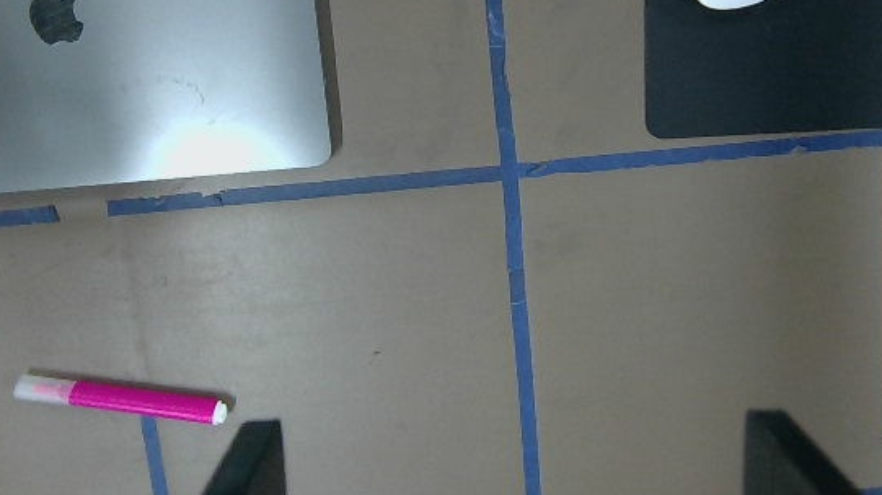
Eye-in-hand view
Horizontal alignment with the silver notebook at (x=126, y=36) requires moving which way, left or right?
left

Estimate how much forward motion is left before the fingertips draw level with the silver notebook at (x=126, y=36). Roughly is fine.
12 in

